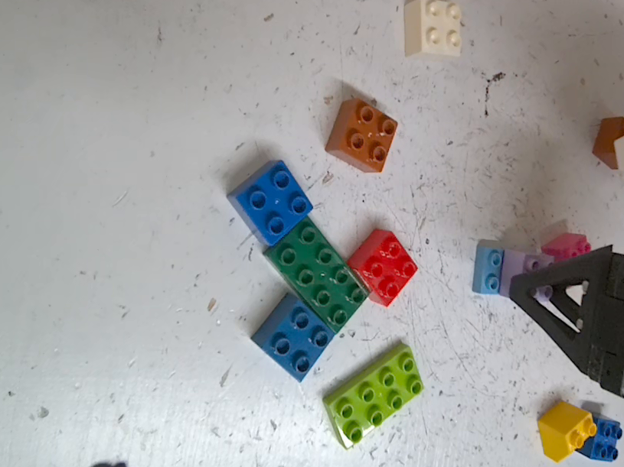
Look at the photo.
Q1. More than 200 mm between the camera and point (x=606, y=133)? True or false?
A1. True.

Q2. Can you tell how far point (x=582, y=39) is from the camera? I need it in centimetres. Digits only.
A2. 38.5

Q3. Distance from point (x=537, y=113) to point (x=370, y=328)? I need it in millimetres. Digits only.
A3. 201

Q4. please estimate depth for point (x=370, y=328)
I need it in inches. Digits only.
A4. 12.9

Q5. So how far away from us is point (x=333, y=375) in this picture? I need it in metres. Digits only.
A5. 0.319

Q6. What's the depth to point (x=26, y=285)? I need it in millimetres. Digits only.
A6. 253

